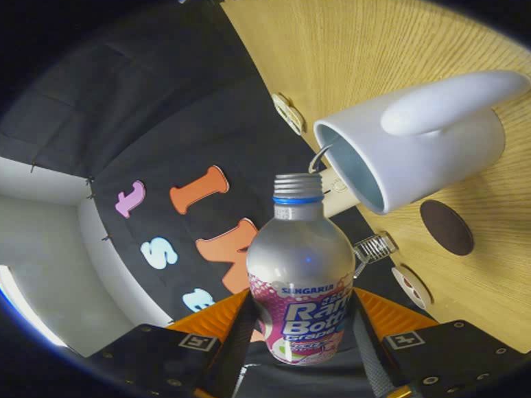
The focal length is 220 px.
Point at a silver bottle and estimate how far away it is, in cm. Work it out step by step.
Location: (300, 251)
Edge pixels: (249, 274), (355, 262)
Apparent size = sqrt((355 - 249)^2 + (274 - 262)^2) = 107 px
Real size ≈ 5.5 cm
Distance from the camera = focal length * real size / apparent size = 220 * 5.5 / 107 = 11.3 cm
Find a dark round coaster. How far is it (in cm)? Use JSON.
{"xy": [446, 226], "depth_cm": 18.0}
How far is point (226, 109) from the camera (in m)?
0.751
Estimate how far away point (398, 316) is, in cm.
9.5
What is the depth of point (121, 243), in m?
0.916
